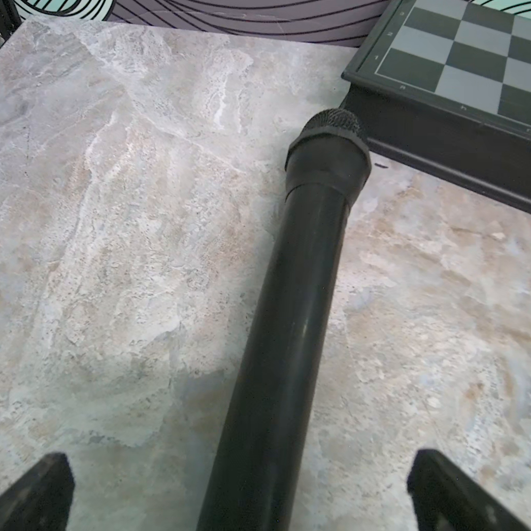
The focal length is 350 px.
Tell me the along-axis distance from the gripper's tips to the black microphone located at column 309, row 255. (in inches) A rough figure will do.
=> roughly 3 in
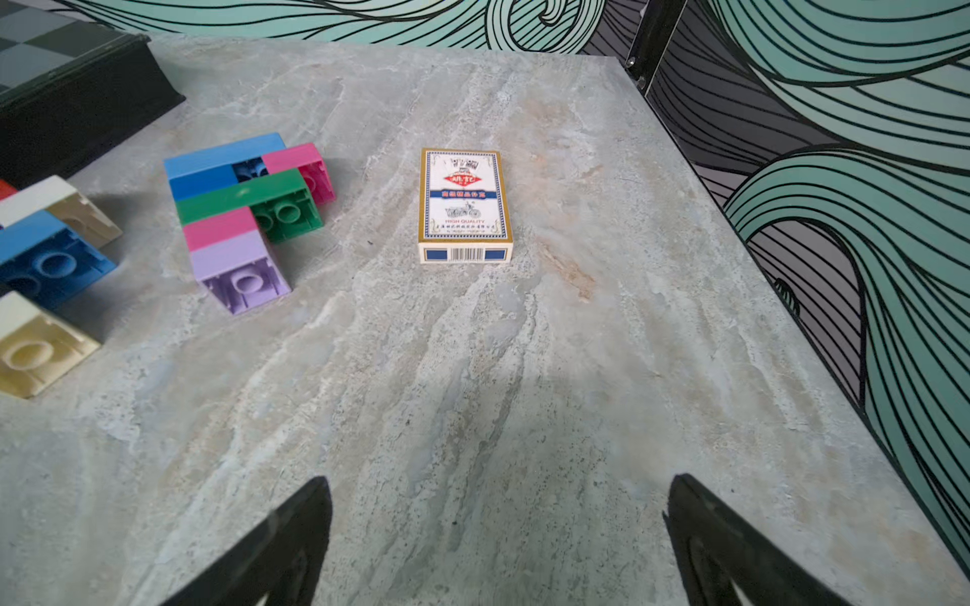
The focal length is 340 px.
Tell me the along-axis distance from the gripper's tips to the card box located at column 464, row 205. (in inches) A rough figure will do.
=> roughly 6 in
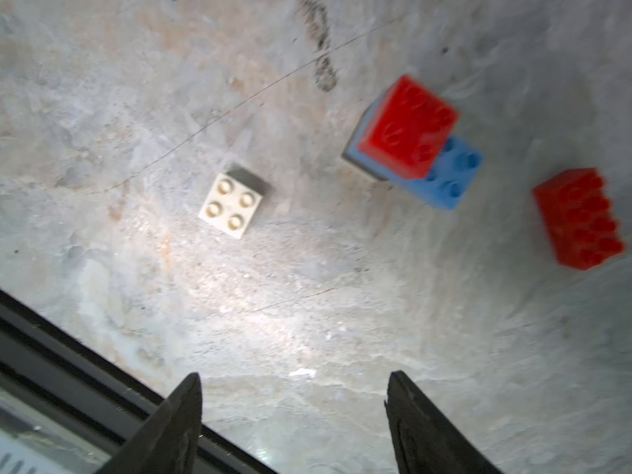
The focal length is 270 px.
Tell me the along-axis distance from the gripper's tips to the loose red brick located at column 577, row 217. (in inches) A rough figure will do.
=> roughly 4 in
